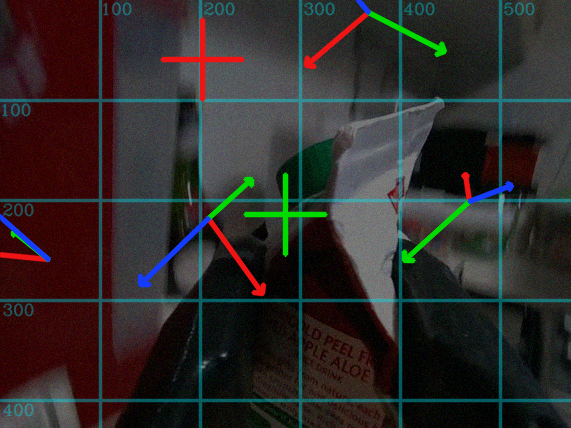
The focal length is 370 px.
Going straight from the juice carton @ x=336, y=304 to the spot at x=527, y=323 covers 44.3 centimeters.
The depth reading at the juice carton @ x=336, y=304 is 7.1 centimeters.
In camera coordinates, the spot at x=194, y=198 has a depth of 40.9 centimeters.
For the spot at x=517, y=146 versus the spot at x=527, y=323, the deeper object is the spot at x=517, y=146.
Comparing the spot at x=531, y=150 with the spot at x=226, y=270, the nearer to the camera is the spot at x=226, y=270.
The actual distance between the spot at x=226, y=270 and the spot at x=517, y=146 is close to 101.6 centimeters.
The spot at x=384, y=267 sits 6.9 centimeters from the camera.
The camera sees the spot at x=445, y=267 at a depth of 7.3 centimeters.
